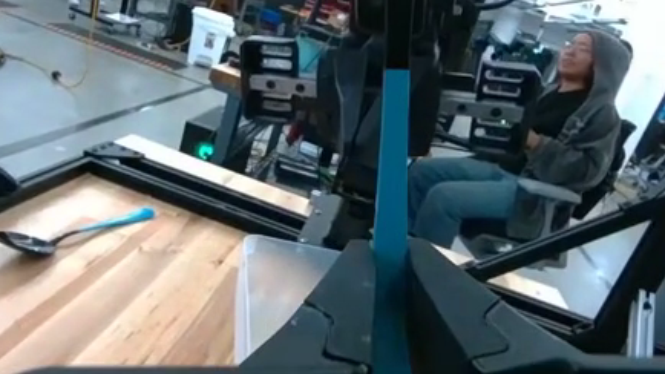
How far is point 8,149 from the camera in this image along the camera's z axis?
257.1cm

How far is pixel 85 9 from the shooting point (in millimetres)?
5297

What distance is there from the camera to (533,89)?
0.296 m

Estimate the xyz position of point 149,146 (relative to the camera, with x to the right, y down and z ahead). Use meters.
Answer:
(-0.305, -0.068, 0.829)

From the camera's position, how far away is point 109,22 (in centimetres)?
525.3

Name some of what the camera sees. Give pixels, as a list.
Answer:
- seated person (567,129)
- teal-handled utensil (382,206)

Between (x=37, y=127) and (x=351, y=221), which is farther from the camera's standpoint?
(x=37, y=127)

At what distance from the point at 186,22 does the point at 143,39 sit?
0.581 m

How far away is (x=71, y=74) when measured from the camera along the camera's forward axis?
394.4cm

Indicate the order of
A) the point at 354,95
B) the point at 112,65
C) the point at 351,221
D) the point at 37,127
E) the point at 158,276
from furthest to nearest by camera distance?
the point at 112,65, the point at 37,127, the point at 351,221, the point at 158,276, the point at 354,95

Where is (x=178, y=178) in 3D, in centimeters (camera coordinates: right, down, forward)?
(-22.5, -1.3, 72.8)

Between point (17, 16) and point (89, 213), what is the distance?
18.531 ft

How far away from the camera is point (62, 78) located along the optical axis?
3.847 m

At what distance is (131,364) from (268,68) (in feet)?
0.887

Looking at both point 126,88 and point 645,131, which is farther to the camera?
point 645,131

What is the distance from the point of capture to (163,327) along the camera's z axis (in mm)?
458

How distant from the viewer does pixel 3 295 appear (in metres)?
0.430

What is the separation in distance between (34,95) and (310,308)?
3.901m
